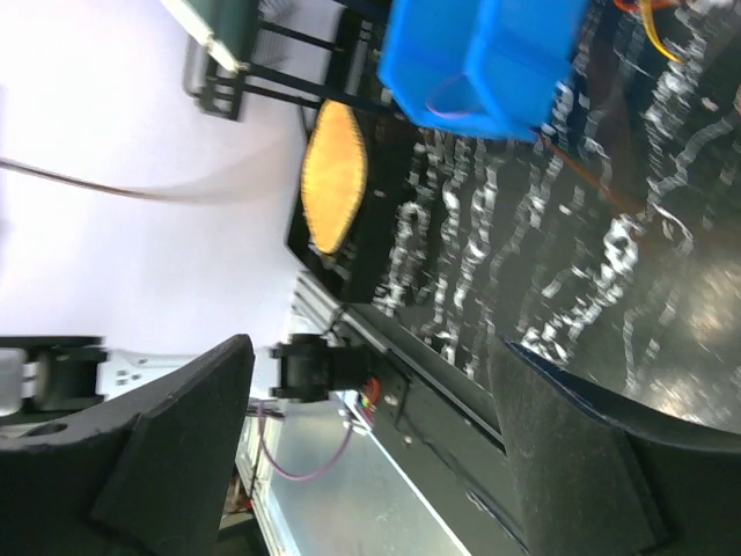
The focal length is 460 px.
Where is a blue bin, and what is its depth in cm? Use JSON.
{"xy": [471, 66], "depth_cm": 35.3}
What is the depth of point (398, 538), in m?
0.572
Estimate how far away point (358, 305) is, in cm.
70.4
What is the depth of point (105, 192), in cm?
70.0
